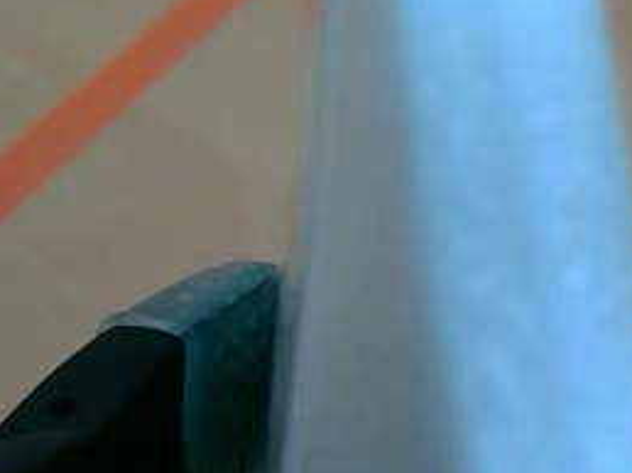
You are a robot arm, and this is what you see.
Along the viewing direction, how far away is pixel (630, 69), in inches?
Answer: 15.7 in
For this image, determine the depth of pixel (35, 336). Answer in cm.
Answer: 30.0 cm
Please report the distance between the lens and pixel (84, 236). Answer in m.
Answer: 0.323 m
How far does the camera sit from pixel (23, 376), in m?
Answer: 0.291 m
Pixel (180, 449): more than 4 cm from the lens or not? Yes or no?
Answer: yes
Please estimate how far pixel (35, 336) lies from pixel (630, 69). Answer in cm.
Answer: 26.1 cm
